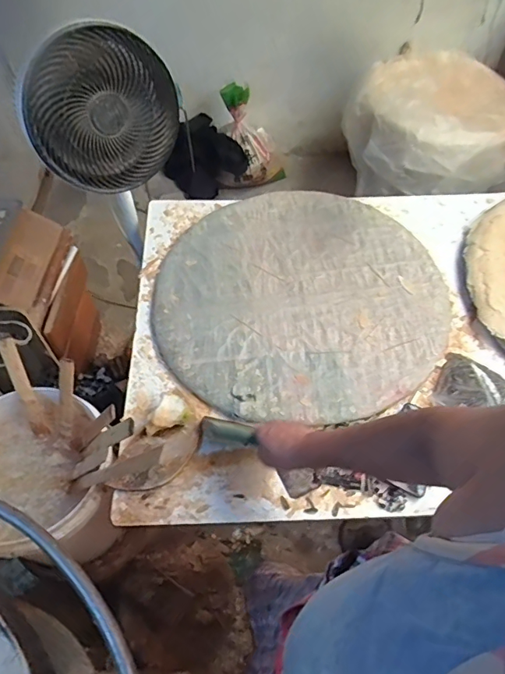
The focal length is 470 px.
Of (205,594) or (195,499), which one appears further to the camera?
(205,594)

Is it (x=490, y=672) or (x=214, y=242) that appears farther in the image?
(x=214, y=242)

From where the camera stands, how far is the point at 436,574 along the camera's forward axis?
26.6cm

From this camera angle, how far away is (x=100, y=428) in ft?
2.82

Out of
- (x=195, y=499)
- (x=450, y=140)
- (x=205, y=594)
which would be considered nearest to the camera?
(x=195, y=499)

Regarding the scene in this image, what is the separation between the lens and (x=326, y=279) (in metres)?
1.04

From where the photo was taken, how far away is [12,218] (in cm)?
131.6

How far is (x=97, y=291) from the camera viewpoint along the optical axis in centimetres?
188.1

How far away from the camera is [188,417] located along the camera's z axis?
82.4 cm

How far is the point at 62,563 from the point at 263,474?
34.0 centimetres

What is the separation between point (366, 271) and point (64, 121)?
0.67 metres

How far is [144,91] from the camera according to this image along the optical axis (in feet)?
2.88

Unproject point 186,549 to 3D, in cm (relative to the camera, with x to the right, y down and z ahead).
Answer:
(-16.0, 51.5, 113.7)

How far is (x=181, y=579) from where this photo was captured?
1090 mm

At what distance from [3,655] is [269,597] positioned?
33.8 cm

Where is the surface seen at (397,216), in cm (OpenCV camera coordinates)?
(35.5, -29.6, 115.2)

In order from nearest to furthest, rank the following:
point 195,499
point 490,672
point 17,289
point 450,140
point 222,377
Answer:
1. point 490,672
2. point 195,499
3. point 222,377
4. point 17,289
5. point 450,140

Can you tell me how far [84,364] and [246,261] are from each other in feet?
2.58

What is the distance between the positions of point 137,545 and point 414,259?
0.90 m

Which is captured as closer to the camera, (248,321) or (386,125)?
(248,321)

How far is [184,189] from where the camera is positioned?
222.0cm

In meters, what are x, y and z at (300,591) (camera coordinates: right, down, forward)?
(0.061, 0.326, 0.601)

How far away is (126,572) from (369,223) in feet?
3.29
